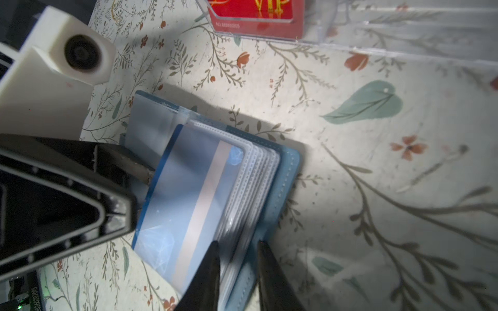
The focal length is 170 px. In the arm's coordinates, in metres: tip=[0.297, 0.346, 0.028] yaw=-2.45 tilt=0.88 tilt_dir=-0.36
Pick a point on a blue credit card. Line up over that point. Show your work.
Blue credit card: pixel (196, 174)
Where the gripper would land: (237, 251)
Error right in the picture ≈ -0.020 m
Error up in the picture ≈ 0.039 m
Picture right, in the arm's axes = (cos(yaw), sin(yaw)) = (cos(-2.45), sin(-2.45)) = (-0.770, -0.638)
Picture up, in the arm's axes = (-sin(yaw), cos(yaw)) = (0.638, -0.770)
Move = error right × picture right + error up × picture up = -0.020 × (-0.770, -0.638) + 0.039 × (0.638, -0.770) = (0.040, -0.017) m
New position = tip + move = (0.297, 0.346) + (0.040, -0.017) = (0.337, 0.329) m
Length of the move = √(0.040² + (-0.017)²) = 0.043 m
Lined up to begin with (within 0.02 m)? 0.043 ≥ 0.02, so no
